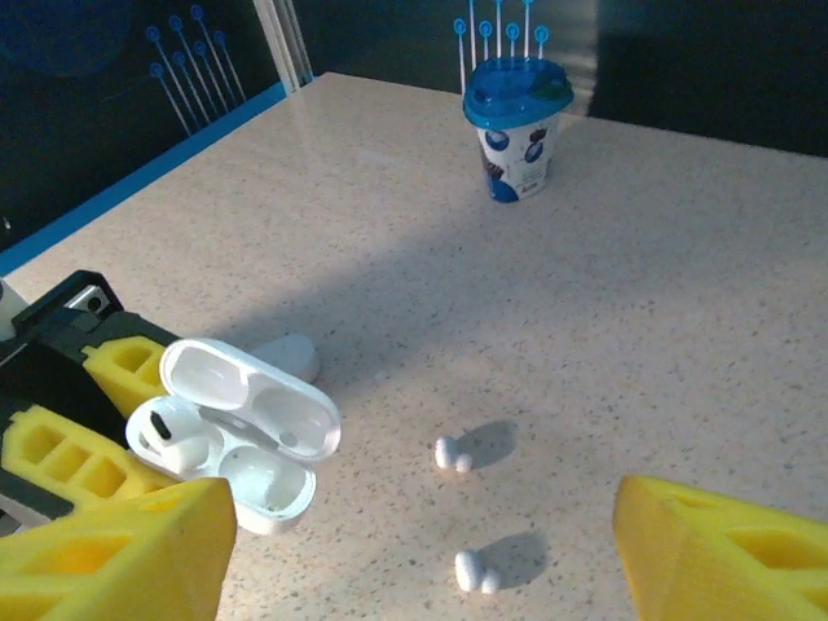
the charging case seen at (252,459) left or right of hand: Left
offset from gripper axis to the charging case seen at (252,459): Left by 2.0 inches; down by 1.4 inches
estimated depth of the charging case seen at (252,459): 6.1 inches
